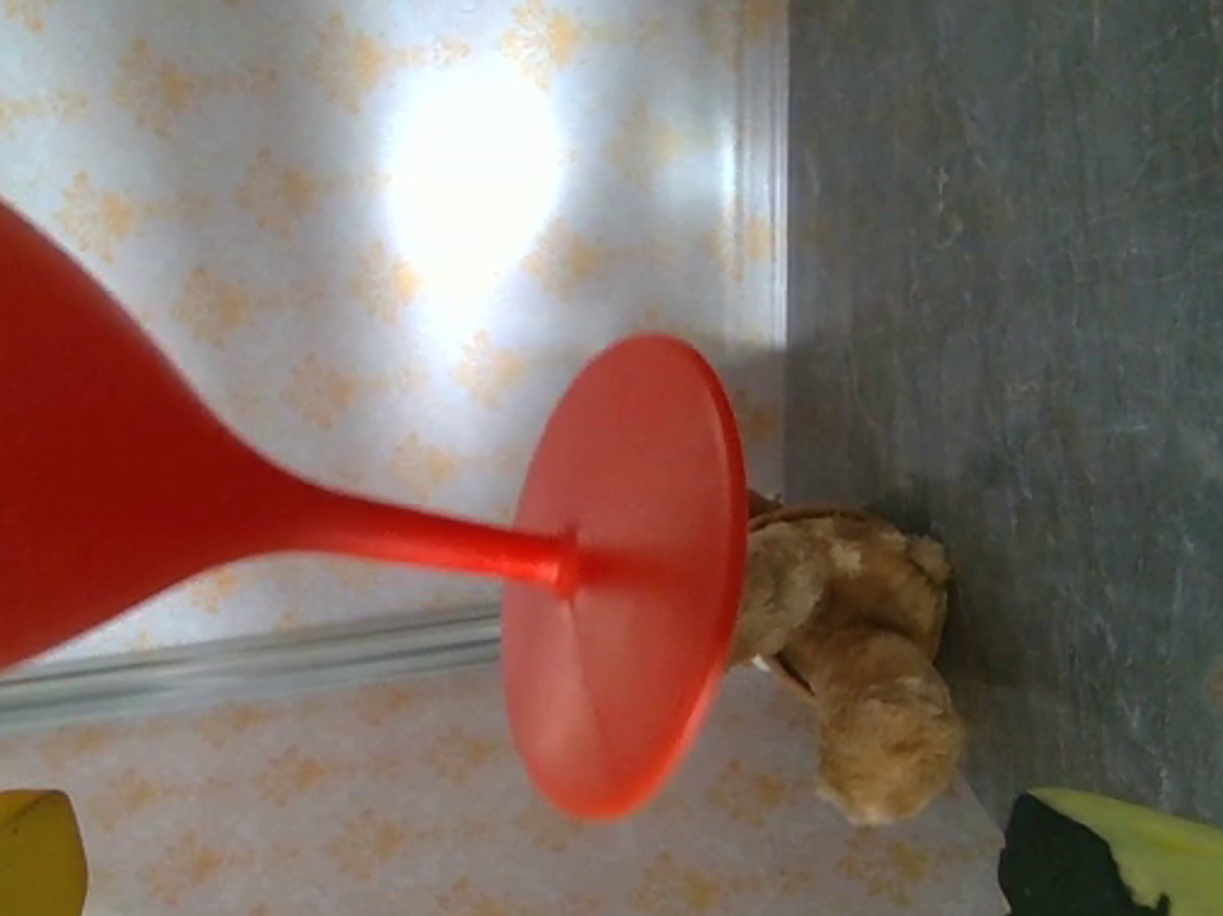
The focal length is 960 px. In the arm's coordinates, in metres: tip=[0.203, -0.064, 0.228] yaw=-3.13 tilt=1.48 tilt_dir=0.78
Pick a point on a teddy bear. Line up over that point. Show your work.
Teddy bear: at (843, 611)
Where the gripper would land: right of the picture
Gap right in the picture ≈ -0.088 m
Gap up in the picture ≈ -0.371 m
Picture right, in the arm's axes = (cos(yaw), sin(yaw)) = (cos(-3.13), sin(-3.13)) = (-1.000, -0.012)
Picture up, in the arm's axes = (-sin(yaw), cos(yaw)) = (0.012, -1.000)
Move = gap right × picture right + gap up × picture up = -0.088 × (-1.000, -0.012) + (-0.371) × (0.012, -1.000) = (0.084, 0.372) m
New position = tip + move = (0.203, -0.064) + (0.084, 0.372) = (0.287, 0.308) m
Length of the move = √(0.084² + 0.372²) = 0.381 m
Lined up to begin with (within 0.02 m)? 0.381 ≥ 0.02, so no
